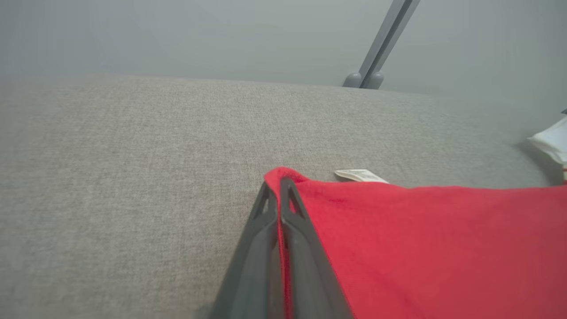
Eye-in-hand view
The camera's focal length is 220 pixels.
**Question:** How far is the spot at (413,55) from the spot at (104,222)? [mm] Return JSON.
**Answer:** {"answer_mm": 676}

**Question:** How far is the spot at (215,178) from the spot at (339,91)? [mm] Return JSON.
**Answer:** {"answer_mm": 170}

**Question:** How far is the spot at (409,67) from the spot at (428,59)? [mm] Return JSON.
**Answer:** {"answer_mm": 52}

